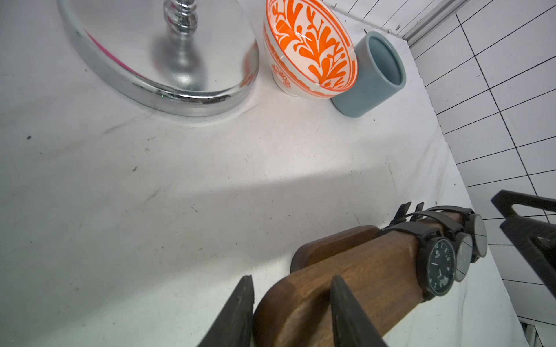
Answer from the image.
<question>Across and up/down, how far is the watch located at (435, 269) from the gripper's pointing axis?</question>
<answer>Right: 10.6 centimetres; down: 3.3 centimetres</answer>
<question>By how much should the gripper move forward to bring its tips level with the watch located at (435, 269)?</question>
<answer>About 3.4 centimetres</answer>
